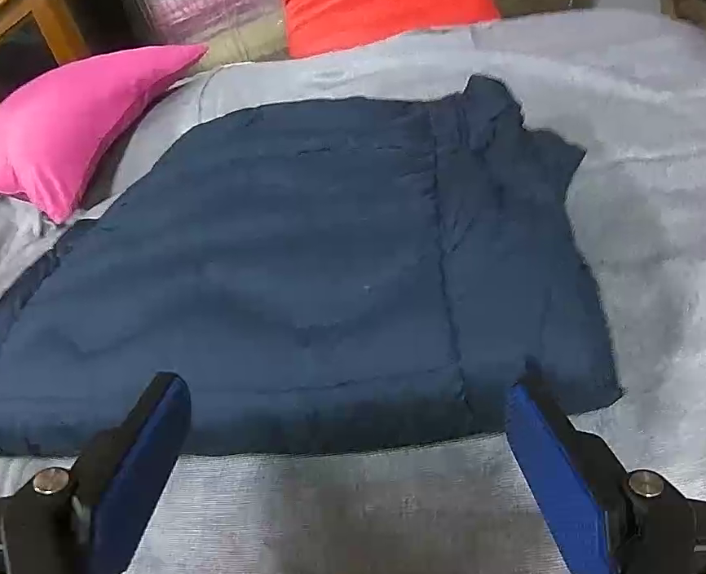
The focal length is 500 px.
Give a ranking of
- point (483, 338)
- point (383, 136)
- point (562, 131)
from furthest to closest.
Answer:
point (562, 131), point (383, 136), point (483, 338)

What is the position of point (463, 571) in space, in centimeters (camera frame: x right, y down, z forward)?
(4.4, 11.5, 17.6)

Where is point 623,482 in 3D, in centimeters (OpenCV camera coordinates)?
(4.8, 3.6, 7.5)

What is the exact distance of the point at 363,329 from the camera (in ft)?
0.678

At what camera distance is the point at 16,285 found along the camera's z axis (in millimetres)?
372

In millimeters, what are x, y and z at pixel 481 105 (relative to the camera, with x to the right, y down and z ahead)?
(91, -126, 328)

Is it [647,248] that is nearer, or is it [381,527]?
[381,527]

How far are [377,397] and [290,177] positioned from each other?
0.530ft

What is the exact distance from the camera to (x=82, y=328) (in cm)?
26.7

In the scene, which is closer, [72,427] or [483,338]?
[483,338]

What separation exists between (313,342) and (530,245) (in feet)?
0.336

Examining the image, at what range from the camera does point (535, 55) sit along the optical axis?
1.721 ft

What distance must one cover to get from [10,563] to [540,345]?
0.578 feet

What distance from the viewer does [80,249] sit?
14.01 inches

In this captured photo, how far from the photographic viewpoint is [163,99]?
0.743m

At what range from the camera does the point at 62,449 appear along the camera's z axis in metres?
0.269

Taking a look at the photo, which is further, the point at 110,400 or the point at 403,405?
the point at 110,400

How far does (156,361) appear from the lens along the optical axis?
22.8 centimetres

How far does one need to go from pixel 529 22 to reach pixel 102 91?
65.9 centimetres

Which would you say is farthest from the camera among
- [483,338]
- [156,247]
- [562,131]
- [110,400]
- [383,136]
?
[562,131]

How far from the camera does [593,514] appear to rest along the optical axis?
70mm

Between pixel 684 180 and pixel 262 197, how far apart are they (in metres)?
0.281

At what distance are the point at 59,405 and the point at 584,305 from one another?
0.899 ft
